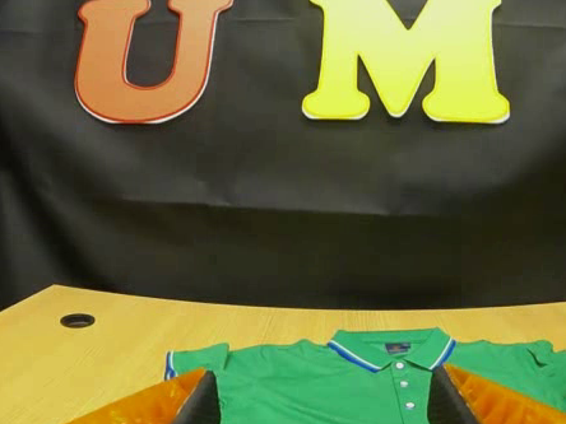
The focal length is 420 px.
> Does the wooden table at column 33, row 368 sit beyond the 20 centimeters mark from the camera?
yes
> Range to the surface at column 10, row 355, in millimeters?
438 millimeters
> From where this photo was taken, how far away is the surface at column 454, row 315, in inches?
23.0 inches
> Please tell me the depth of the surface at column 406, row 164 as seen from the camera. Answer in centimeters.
61.5 centimeters
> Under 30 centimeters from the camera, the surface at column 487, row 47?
no
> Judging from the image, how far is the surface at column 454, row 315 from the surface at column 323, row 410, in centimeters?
31.1 centimeters
